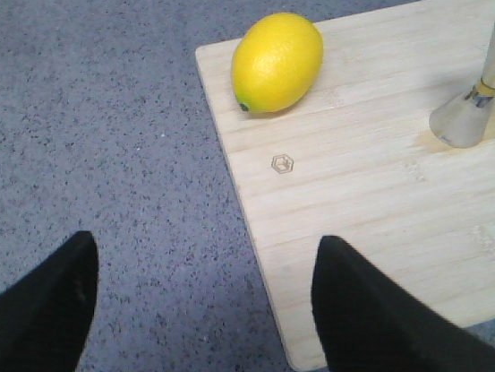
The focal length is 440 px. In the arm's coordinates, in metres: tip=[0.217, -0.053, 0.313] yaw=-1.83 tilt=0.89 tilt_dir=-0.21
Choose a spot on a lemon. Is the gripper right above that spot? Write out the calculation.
Lemon: pixel (277, 58)
Where the gripper would land: (212, 347)
Gap right in the image: about 0.045 m
Gap up in the image: about 0.186 m
Image right, in the arm's axes = (cos(yaw), sin(yaw)) = (cos(-1.83), sin(-1.83)) = (-0.256, -0.967)
Image up, in the arm's axes = (-sin(yaw), cos(yaw)) = (0.967, -0.256)
Move = gap right * image right + gap up * image up = 0.045 * (-0.256, -0.967) + 0.186 * (0.967, -0.256) = (0.168, -0.091) m
Goal = tip + move = (0.217, -0.053) + (0.168, -0.091) = (0.385, -0.144) m
Distance to move = sqrt(0.168^2 + (-0.091)^2) = 0.191 m
Lined up (within 0.02 m)? 0.191 >= 0.02, so no
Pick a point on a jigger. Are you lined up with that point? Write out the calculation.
Jigger: pixel (457, 123)
Where the gripper would land: (212, 347)
Gap right in the image: about 0.185 m
Gap up in the image: about 0.156 m
Image right, in the arm's axes = (cos(yaw), sin(yaw)) = (cos(-1.83), sin(-1.83)) = (-0.256, -0.967)
Image up, in the arm's axes = (-sin(yaw), cos(yaw)) = (0.967, -0.256)
Move = gap right * image right + gap up * image up = 0.185 * (-0.256, -0.967) + 0.156 * (0.967, -0.256) = (0.103, -0.219) m
Goal = tip + move = (0.217, -0.053) + (0.103, -0.219) = (0.320, -0.272) m
Distance to move = sqrt(0.103^2 + (-0.219)^2) = 0.242 m
Lined up (within 0.02 m)? 0.242 >= 0.02, so no
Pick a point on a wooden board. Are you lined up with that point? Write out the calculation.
Wooden board: pixel (372, 179)
Where the gripper would land: (212, 347)
Gap right in the image: about 0.120 m
Gap up in the image: about 0.116 m
Image right, in the arm's axes = (cos(yaw), sin(yaw)) = (cos(-1.83), sin(-1.83)) = (-0.256, -0.967)
Image up, in the arm's axes = (-sin(yaw), cos(yaw)) = (0.967, -0.256)
Move = gap right * image right + gap up * image up = 0.120 * (-0.256, -0.967) + 0.116 * (0.967, -0.256) = (0.081, -0.146) m
Goal = tip + move = (0.217, -0.053) + (0.081, -0.146) = (0.298, -0.199) m
Distance to move = sqrt(0.081^2 + (-0.146)^2) = 0.167 m
Lined up (within 0.02 m)? 0.167 >= 0.02, so no
